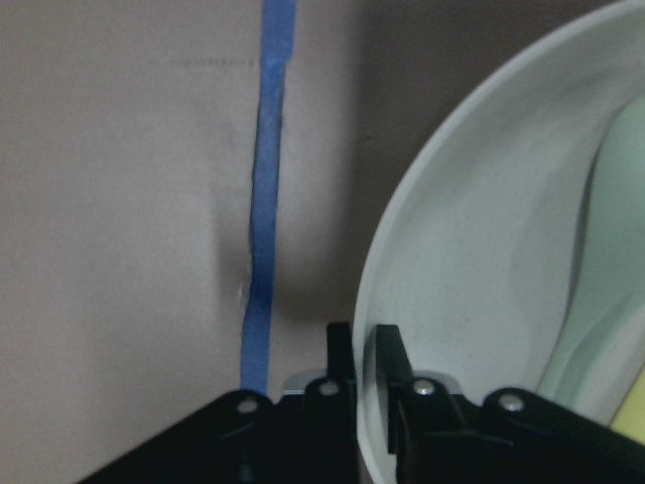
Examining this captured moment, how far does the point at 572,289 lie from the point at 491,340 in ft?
0.105

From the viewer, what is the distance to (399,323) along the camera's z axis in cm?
15.7

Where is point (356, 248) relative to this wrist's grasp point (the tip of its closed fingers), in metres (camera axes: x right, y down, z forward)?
(-0.003, -0.036, 0.003)

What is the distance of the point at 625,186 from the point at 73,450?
21.5cm

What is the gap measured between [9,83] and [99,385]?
10.5cm

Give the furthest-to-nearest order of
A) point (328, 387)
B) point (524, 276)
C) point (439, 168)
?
point (524, 276) > point (439, 168) > point (328, 387)

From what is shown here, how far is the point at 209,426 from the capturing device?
9.9 centimetres

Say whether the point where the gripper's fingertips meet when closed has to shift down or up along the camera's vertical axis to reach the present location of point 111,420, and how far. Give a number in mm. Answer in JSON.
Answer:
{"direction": "down", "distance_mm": 29}

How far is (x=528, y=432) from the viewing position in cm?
9.6

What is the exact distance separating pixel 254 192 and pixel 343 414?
0.080 m

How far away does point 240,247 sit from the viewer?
0.160m

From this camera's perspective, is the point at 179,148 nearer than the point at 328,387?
No

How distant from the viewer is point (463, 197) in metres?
0.147

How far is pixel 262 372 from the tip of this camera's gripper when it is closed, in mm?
40

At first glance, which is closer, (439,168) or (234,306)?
(439,168)

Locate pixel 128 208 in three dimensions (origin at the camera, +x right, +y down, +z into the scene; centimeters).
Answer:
(-6.6, -1.0, 15.4)

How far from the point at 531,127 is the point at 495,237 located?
3.5cm

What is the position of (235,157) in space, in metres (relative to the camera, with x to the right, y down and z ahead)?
(-0.031, -0.026, 0.151)

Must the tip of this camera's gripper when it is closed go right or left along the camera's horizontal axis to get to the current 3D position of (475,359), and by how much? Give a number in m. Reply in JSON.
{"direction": "right", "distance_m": 0.039}

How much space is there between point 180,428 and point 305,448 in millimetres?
31

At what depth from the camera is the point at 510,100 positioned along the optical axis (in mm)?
131

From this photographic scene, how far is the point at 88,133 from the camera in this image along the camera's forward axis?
0.147m

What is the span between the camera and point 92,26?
0.138 meters

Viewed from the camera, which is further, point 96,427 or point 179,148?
point 96,427

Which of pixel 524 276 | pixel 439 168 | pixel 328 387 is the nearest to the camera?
pixel 328 387

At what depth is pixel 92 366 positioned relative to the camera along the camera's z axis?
0.169 metres

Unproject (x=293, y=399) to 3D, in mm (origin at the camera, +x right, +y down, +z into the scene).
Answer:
(-9, 38, 113)
